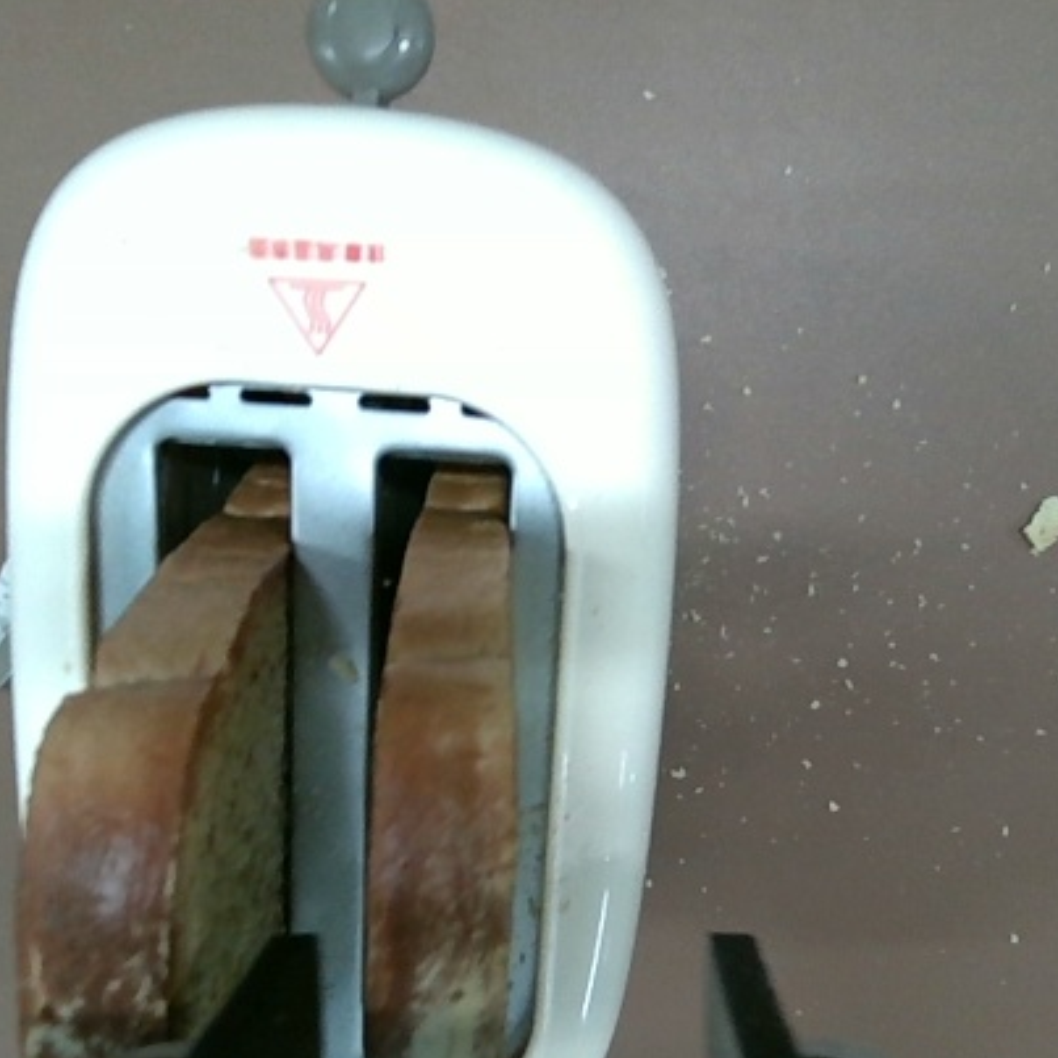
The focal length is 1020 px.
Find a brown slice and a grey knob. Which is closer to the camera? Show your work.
Brown slice: at (442, 807), depth ~ 12.6 cm
Grey knob: at (371, 22), depth ~ 18.8 cm
Depths: 12.6 < 18.8
Answer: brown slice
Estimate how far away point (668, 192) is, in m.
0.328
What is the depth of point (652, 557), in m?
0.194
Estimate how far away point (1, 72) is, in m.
0.320
